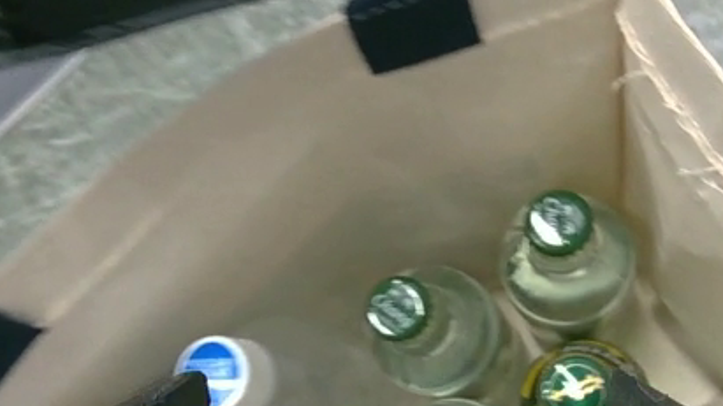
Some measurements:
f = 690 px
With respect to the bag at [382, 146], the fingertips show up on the right side of the frame.
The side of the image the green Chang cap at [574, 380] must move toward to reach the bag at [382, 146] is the left.
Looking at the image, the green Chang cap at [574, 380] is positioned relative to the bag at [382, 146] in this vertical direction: down.
